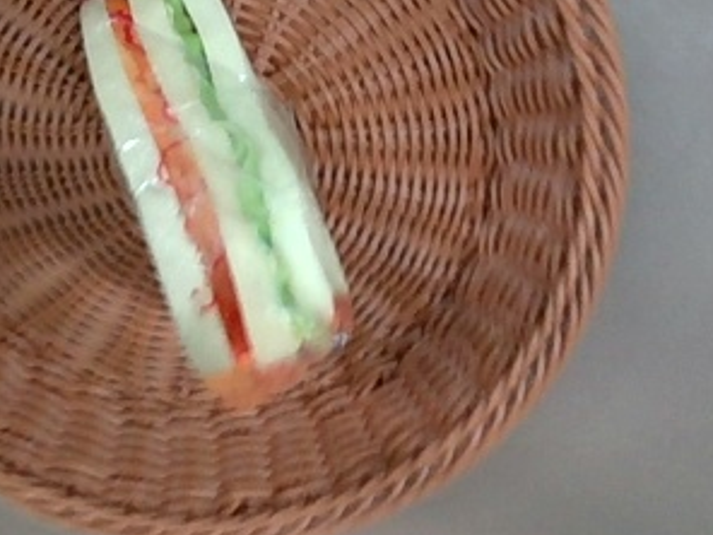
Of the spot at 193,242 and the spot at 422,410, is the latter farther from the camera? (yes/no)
Yes
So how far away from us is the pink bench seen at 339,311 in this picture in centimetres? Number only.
Can't see any pink bench
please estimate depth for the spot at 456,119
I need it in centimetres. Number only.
35.4
